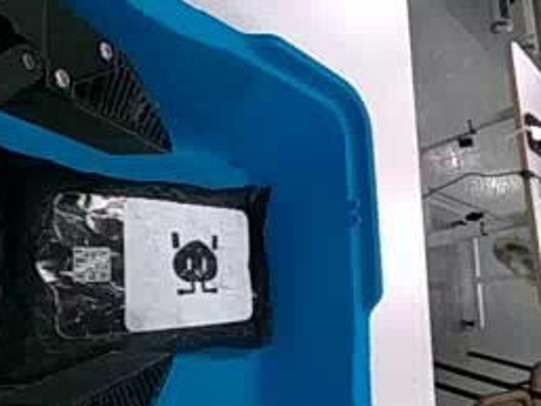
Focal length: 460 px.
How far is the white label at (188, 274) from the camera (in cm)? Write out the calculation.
Actual size ≈ 5.5 cm
Edges: (188, 205), (188, 327)
Apparent size = 327 - 205 = 122 px
Distance from the camera = focal length × actual size / apparent size = 460 × 5.5 / 122 = 20.7 cm
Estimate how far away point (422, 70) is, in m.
2.23
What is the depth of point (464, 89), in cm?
257.3
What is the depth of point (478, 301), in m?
2.08
